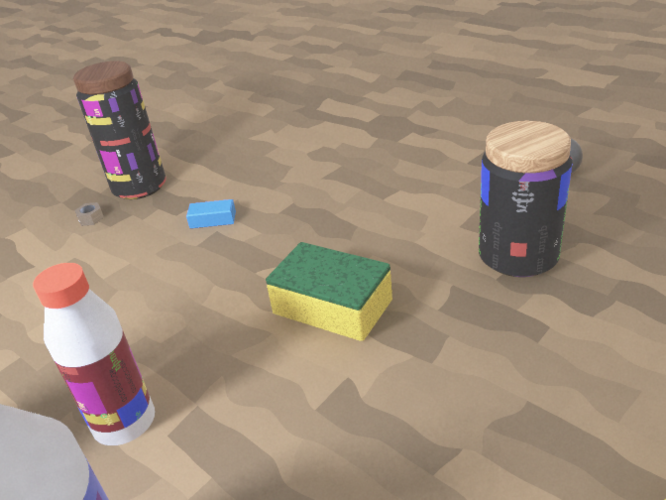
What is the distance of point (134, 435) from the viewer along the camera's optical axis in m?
0.466

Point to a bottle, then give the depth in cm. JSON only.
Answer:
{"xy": [93, 356], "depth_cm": 41.6}

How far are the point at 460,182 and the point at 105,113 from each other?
0.390 metres

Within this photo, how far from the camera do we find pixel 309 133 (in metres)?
0.845

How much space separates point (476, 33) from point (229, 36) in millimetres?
461

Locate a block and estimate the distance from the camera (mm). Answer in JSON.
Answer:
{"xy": [211, 213], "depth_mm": 676}

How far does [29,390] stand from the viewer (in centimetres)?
52.0

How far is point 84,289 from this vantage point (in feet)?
1.331

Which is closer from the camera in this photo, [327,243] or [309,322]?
[309,322]

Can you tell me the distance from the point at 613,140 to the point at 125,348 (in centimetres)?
59.7

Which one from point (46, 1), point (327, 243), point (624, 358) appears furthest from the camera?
point (46, 1)

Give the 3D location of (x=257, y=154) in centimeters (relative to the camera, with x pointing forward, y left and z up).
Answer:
(81.2, 9.6, 12.1)

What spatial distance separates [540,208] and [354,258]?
0.159 meters

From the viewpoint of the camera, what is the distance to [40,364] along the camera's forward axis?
54.3 centimetres

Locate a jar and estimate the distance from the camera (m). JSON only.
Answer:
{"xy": [120, 129], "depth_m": 0.694}

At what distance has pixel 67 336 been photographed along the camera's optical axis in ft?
1.333

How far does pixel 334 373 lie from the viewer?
49.9 cm

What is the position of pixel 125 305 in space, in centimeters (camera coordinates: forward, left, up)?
(59.5, 19.2, -5.1)

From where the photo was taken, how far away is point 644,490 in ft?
1.290

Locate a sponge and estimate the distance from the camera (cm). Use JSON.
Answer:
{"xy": [330, 290], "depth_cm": 51.7}

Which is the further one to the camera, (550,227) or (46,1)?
(46,1)
